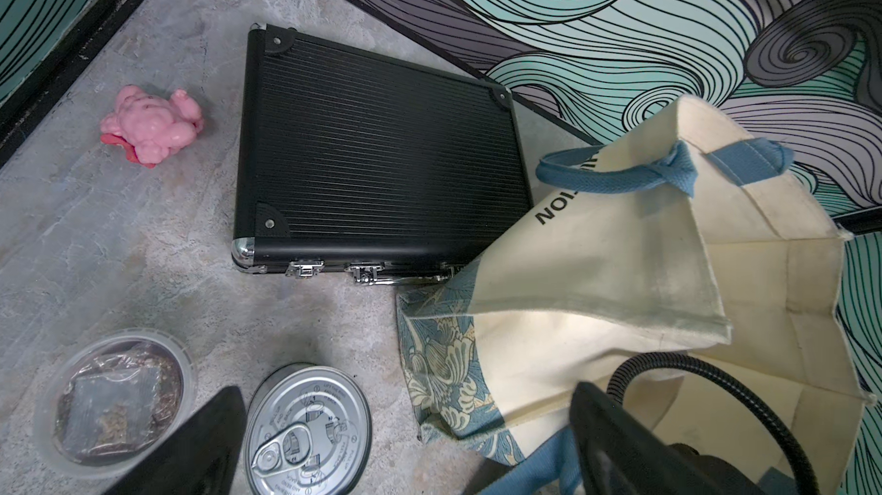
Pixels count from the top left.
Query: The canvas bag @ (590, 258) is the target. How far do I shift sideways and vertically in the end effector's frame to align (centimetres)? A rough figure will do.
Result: right: 11 / down: 2
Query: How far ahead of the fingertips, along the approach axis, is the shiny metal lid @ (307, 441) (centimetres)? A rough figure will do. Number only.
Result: 5
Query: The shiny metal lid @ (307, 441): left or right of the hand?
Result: left
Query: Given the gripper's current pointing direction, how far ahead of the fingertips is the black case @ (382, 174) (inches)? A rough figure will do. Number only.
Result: 8
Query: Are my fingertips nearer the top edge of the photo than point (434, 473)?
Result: Yes
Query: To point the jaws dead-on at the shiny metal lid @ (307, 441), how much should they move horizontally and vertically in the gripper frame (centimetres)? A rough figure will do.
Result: left: 6 / down: 11
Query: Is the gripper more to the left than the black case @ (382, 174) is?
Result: No
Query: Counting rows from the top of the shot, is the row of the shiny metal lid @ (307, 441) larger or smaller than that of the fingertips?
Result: Larger
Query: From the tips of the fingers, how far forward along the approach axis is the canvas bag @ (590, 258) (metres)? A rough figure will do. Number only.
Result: 0.09
